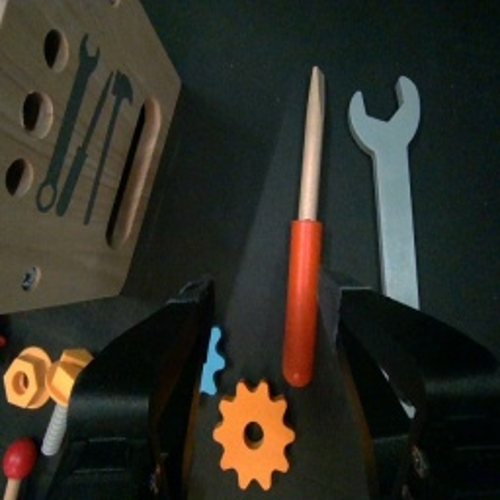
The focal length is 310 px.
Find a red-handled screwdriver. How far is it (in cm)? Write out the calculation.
Location: (301, 321)
Endpoints: (291, 225), (320, 227)
Apparent size = √((320 - 291)² + (227 - 225)²) = 29 px
Actual size ≈ 1.7 cm
Distance = focal length · actual size / apparent size = 310 · 1.7 / 29 = 18.2 cm
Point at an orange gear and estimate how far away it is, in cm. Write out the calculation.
Location: (250, 459)
Endpoints: (215, 431), (293, 437)
Apparent size = √((293 - 215)² + (437 - 431)²) = 78 px
Actual size ≈ 5.0 cm
Distance = focal length · actual size / apparent size = 310 · 5.0 / 78 = 19.9 cm
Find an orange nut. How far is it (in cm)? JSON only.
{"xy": [24, 377], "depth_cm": 22.2}
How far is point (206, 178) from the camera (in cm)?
21.2
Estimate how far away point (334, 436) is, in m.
0.192
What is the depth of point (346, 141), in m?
0.198
